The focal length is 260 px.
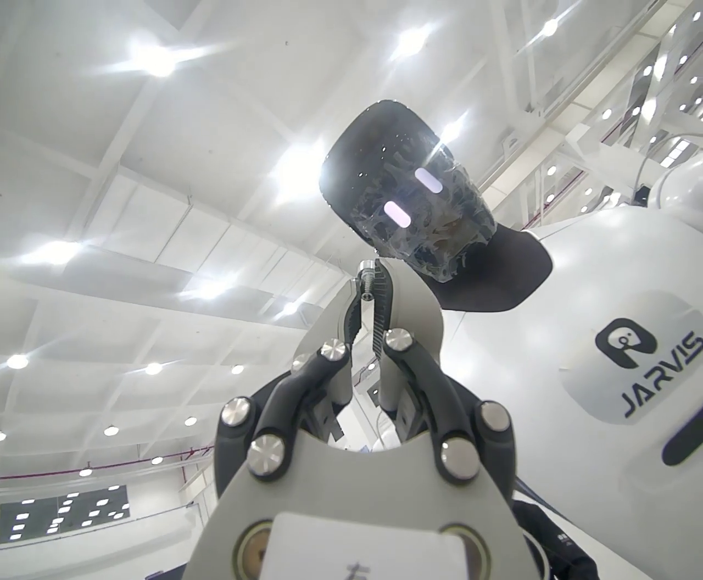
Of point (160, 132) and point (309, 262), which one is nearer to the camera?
point (160, 132)

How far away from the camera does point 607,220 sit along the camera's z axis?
0.254 m

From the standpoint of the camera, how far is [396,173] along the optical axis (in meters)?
0.292

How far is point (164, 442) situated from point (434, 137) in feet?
29.673

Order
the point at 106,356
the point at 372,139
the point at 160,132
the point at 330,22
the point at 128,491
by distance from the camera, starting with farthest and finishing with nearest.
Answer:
1. the point at 128,491
2. the point at 106,356
3. the point at 160,132
4. the point at 330,22
5. the point at 372,139

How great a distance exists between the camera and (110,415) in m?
5.075

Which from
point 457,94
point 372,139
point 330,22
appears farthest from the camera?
point 457,94

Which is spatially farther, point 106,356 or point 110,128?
point 106,356

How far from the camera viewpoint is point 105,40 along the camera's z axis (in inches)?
87.95

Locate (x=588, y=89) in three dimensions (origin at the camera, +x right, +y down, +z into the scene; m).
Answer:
(3.711, -3.013, 4.017)

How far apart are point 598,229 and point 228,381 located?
722.0cm

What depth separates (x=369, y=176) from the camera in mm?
297

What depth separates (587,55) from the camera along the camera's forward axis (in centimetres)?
371.7

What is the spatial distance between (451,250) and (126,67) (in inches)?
156.39

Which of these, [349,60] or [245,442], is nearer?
[245,442]

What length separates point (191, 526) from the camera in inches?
208.26

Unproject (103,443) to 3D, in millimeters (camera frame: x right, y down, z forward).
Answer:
(-6034, 3960, 5484)

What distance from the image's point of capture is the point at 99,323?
12.658ft

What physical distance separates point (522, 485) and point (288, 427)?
0.255m

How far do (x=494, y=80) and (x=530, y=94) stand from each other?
0.832 m

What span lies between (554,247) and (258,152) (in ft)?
12.849

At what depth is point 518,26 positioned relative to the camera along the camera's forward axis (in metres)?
3.174

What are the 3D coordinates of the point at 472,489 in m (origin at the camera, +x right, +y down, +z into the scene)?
(0.024, 0.045, 0.053)
